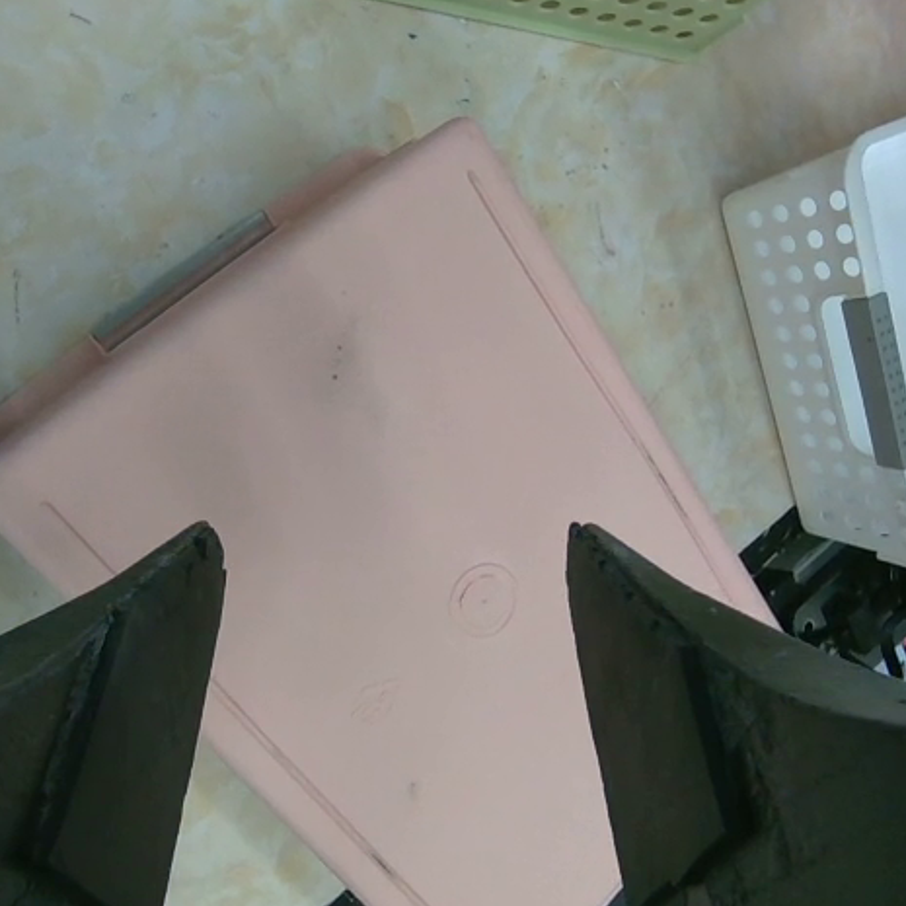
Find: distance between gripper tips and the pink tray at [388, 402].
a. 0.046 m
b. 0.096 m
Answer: b.
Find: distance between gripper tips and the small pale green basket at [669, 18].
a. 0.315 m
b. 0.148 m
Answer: a.
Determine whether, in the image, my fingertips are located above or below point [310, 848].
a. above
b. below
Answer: a.
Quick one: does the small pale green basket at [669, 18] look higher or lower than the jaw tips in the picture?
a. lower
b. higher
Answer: b.
